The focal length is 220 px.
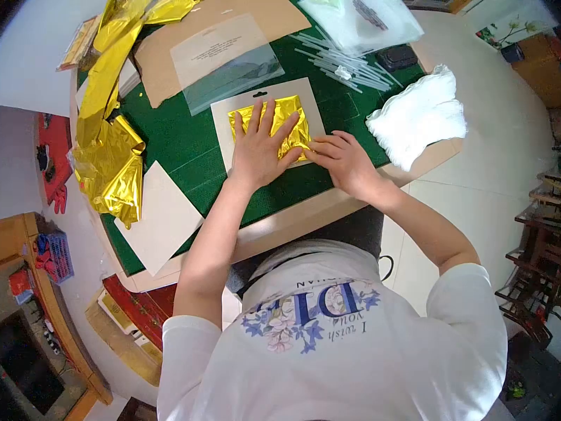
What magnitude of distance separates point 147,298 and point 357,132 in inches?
28.41

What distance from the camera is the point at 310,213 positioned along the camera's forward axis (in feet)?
1.239

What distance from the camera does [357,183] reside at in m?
0.323

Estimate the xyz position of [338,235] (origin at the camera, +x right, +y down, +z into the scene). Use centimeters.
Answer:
(13.5, 6.0, 49.0)

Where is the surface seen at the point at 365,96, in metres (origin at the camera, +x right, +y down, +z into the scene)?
(0.169, -0.226, 0.359)

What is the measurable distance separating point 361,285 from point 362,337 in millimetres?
80

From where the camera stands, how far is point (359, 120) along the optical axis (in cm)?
36.9

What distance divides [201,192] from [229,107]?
0.171m

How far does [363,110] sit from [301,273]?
0.327 m

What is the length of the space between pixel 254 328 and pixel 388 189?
28.7cm

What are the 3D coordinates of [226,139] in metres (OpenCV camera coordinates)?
(-0.099, -0.130, 0.371)

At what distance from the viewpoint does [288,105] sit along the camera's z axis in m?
0.360

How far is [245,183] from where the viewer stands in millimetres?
333

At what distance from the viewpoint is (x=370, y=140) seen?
371 millimetres

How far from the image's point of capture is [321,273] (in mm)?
333

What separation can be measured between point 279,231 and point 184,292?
0.634 ft

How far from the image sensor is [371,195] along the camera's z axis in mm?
328

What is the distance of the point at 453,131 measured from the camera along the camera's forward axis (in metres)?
0.346
